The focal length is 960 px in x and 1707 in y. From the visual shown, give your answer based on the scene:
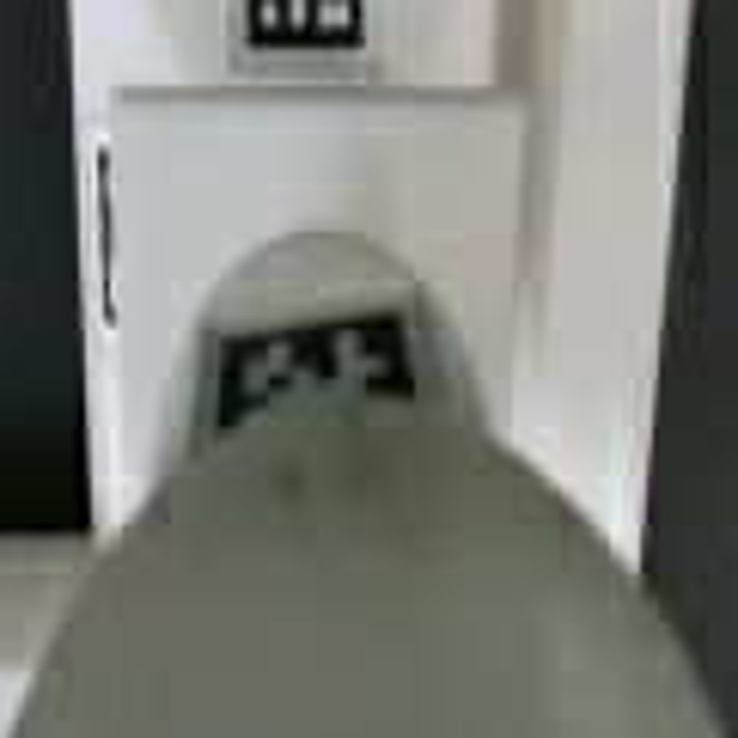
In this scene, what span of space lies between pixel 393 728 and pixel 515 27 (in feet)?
0.407

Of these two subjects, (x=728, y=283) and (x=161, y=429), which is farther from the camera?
(x=728, y=283)

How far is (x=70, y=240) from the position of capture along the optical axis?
19.2 cm

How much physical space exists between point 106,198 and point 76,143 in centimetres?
1.4

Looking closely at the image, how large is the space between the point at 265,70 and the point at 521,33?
0.049 metres

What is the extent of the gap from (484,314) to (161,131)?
0.047 m

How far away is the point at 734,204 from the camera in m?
0.205

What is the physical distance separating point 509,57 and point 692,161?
0.152 ft

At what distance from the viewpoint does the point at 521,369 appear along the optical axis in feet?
0.602

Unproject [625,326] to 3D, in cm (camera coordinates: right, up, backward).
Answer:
(4.5, 0.4, -17.5)

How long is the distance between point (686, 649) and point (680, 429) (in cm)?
3.2

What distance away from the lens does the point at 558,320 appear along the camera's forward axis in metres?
0.174

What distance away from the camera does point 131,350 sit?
5.24 inches

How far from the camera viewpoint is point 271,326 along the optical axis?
12.9 cm

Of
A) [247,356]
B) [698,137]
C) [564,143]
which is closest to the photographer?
[247,356]

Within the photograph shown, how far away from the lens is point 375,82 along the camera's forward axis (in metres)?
0.166

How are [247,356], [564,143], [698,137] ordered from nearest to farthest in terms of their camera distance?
[247,356]
[564,143]
[698,137]

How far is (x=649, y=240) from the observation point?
171 mm

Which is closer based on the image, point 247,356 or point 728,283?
point 247,356

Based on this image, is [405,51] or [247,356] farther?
[405,51]

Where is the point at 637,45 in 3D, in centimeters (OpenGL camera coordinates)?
(4.4, 3.0, -16.3)

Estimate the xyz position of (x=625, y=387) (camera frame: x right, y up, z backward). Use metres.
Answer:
(0.046, -0.002, -0.178)

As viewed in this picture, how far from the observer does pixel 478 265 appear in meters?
0.135
